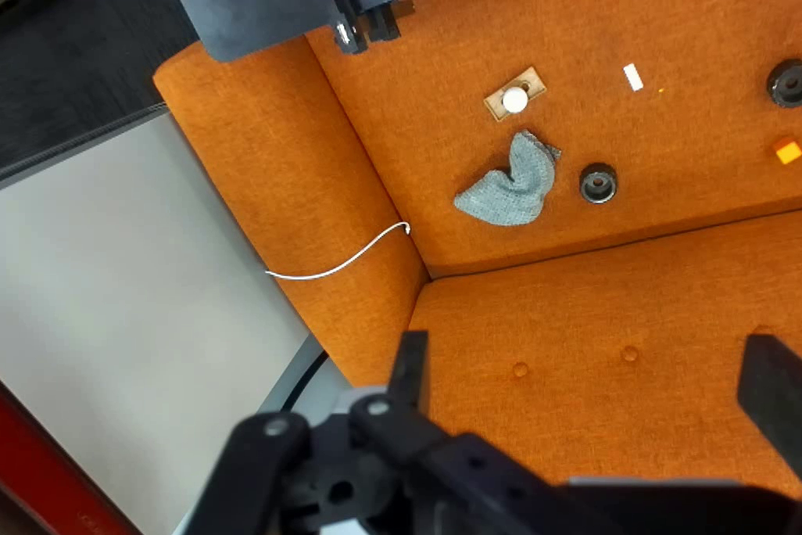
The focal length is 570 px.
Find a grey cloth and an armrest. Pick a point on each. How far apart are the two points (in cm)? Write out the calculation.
Grey cloth: pixel (503, 200), depth ≈ 93.0 cm
Armrest: pixel (257, 110), depth ≈ 86.9 cm
Gap in the image plane ≈ 39.6 cm
Depth gap = 93.0 − 86.9 = 6.1 cm
Straight-line distance = √(gap in the image plane² + depth gap²) = √(39.6² + 6.1²) = 40.1 cm
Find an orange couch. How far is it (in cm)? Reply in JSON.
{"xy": [587, 310], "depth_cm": 92.8}
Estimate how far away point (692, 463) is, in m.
0.755
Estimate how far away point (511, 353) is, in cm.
94.1
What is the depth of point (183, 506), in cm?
83.6
